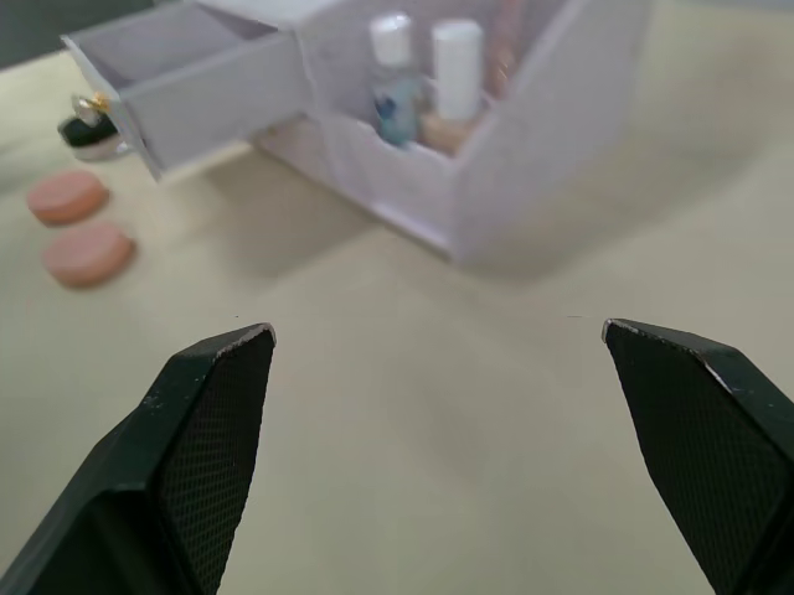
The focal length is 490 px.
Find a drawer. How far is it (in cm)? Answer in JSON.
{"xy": [194, 77], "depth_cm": 25.4}
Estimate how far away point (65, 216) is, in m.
0.365
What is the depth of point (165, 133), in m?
0.259
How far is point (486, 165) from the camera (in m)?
0.245
